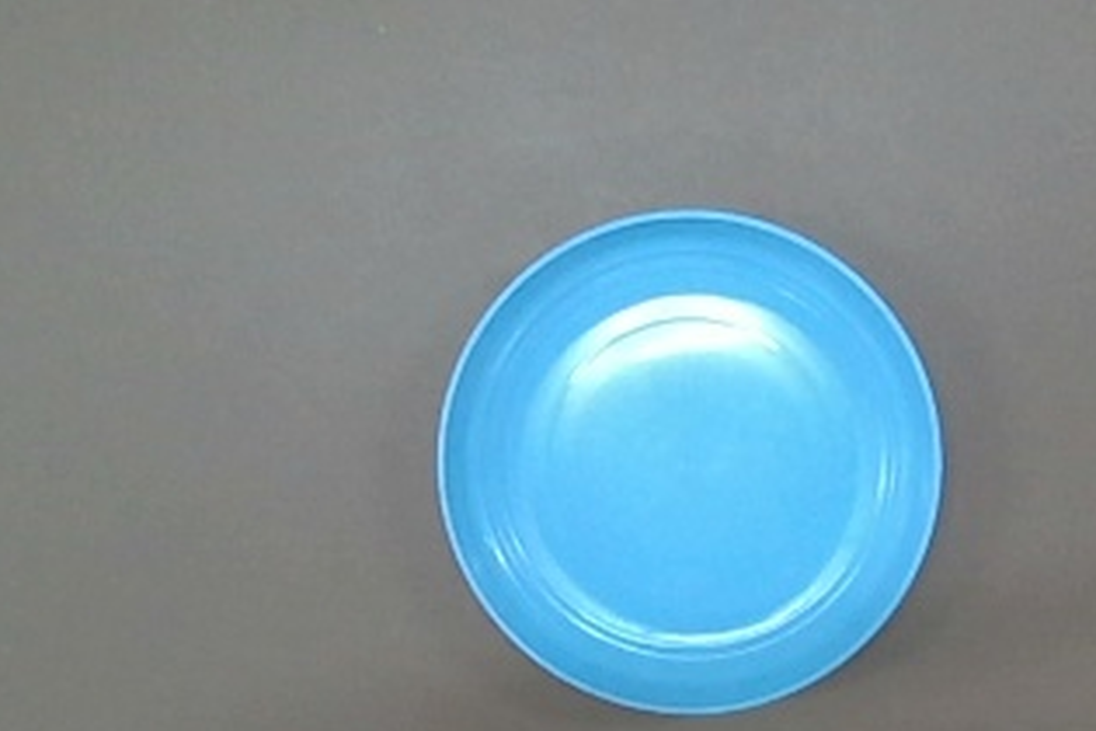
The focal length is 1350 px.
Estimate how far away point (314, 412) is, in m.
0.546
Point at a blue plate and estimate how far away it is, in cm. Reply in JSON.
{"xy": [687, 412], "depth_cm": 54.4}
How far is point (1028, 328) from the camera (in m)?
0.547
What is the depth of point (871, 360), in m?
0.532
